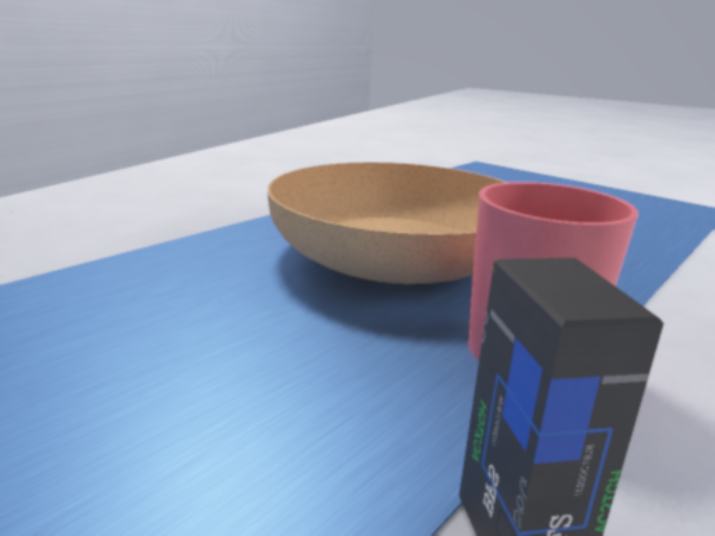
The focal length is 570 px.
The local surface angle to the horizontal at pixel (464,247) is 84 deg.
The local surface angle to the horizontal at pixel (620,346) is 90 deg.
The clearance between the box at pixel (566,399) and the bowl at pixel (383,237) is 10.1 cm.
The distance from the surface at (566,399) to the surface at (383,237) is 13.5 cm.
